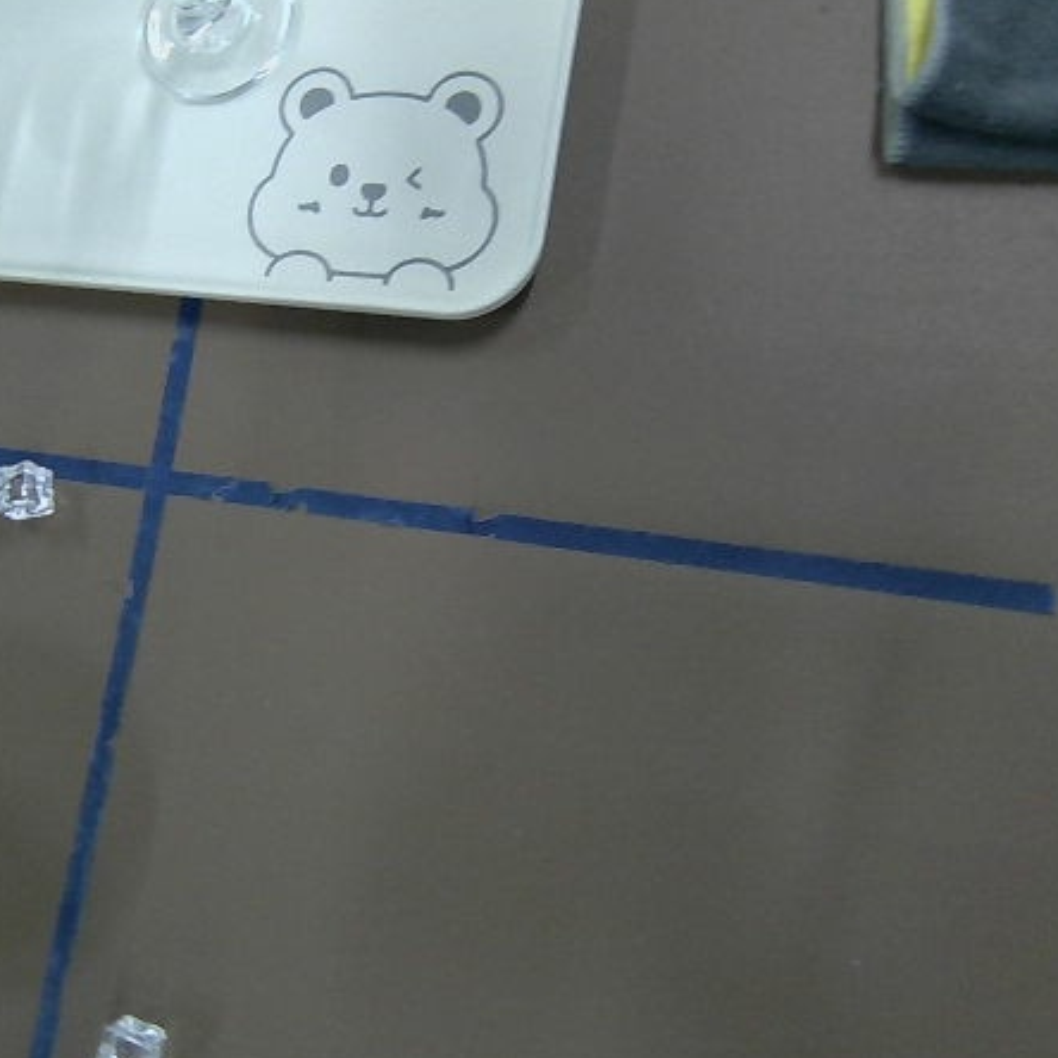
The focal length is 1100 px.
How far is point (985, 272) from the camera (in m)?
0.377
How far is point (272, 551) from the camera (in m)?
0.422
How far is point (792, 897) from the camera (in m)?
0.358
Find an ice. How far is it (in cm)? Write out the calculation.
Position in the image: (20, 484)
Endpoints: (21, 461), (21, 520)
Apparent size = 520 − 461 = 59 px
Actual size ≈ 2.4 cm
Distance from the camera = focal length × actual size ÷ apparent size = 1100 × 2.4 ÷ 59 = 44.7 cm
